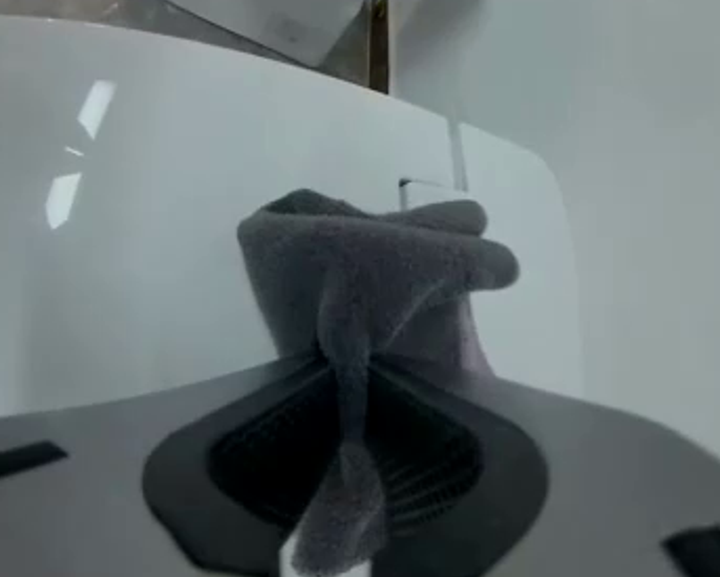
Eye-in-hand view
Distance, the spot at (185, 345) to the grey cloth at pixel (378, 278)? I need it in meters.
~0.069 meters

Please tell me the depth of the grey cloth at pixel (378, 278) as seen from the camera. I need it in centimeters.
The depth is 10.4 centimeters.

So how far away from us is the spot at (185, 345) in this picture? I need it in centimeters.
Its depth is about 10.2 centimeters.

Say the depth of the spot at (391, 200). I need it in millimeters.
About 148 millimeters from the camera.

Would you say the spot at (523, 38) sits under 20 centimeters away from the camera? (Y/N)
N

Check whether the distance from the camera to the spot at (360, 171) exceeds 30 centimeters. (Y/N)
N

